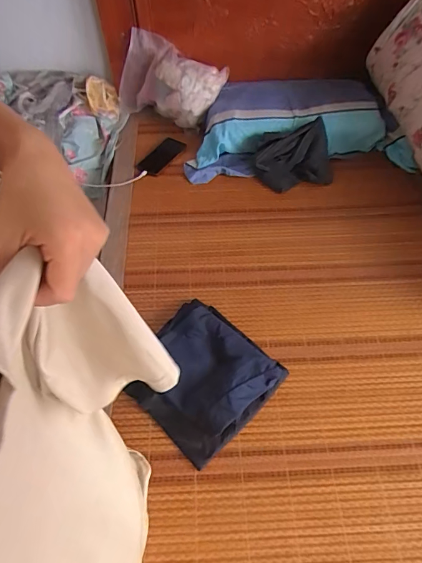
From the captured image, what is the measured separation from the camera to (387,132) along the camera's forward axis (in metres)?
1.142

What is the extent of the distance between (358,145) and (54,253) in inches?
45.34

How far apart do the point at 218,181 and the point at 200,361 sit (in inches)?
23.04

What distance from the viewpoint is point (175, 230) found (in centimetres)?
103.2

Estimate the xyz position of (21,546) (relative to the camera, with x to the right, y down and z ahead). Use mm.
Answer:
(-160, 224, 326)

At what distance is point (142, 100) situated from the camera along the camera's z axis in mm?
1286

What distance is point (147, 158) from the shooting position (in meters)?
1.231

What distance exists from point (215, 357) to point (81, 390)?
40.5 centimetres

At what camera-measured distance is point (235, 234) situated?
1010 millimetres

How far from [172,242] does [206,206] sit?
152mm

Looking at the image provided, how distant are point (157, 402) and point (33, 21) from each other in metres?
1.252

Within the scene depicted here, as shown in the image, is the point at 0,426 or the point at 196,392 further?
the point at 196,392

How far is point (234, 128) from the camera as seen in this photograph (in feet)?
3.855

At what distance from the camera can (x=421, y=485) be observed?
0.674 m

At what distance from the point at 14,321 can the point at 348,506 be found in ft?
2.166

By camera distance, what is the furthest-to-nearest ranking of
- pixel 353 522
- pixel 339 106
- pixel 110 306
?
pixel 339 106 → pixel 353 522 → pixel 110 306

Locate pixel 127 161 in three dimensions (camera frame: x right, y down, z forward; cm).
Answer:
(-25.4, -36.3, 116.8)

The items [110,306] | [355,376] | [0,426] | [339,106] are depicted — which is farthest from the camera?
[339,106]

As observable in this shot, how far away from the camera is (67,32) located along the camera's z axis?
1224 mm

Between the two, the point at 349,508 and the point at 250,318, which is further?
the point at 250,318

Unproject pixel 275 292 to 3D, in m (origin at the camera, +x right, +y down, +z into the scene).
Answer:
(0.152, 0.026, 0.907)

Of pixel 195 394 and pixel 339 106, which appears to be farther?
pixel 339 106

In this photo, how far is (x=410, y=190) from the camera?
1099 mm
